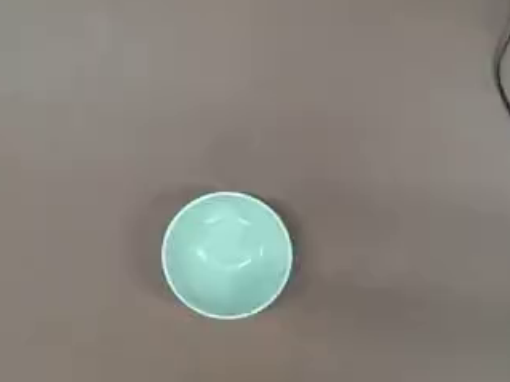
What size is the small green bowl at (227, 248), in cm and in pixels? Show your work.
Physical size ≈ 12.7 cm
Edge pixels: (162, 255), (291, 255)
Size in the image = 291 - 162 = 129 px
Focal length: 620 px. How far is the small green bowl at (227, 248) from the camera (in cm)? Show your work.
Distance = focal length · physical size / size in the image = 620 · 12.7 / 129 = 61.0 cm
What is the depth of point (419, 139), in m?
0.612
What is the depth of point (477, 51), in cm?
59.9
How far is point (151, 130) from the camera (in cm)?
61.4
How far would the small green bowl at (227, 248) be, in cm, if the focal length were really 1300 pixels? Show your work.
Distance = focal length · physical size / size in the image = 1300 · 12.7 / 129 = 128.0 cm
